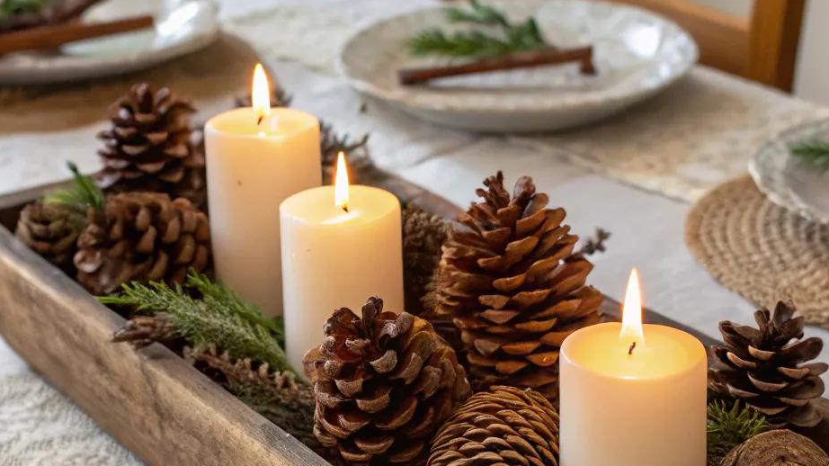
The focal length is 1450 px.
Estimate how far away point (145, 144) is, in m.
0.885
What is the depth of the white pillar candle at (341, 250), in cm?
70.4
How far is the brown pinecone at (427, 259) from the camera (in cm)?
81.2
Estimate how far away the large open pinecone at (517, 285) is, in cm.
69.6
